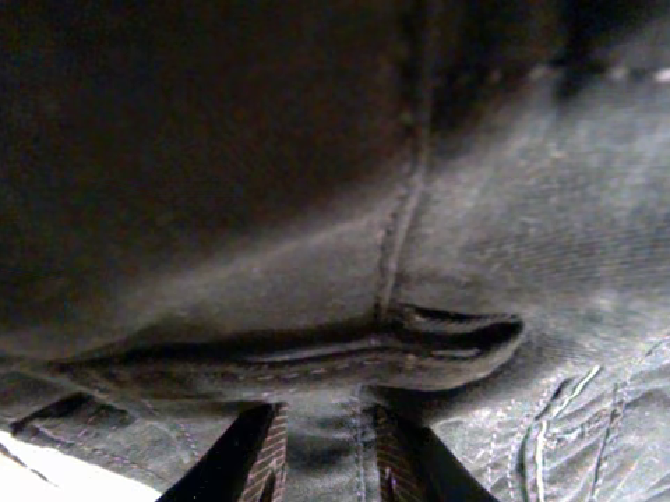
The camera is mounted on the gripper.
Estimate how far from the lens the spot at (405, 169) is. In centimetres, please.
6.2 cm.
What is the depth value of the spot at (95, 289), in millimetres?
67 mm.
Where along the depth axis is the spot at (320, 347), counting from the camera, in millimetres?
85 mm.
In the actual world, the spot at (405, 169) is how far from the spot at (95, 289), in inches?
1.9 in.
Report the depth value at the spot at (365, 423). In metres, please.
0.100 m.
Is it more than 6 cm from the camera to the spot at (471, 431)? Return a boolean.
True
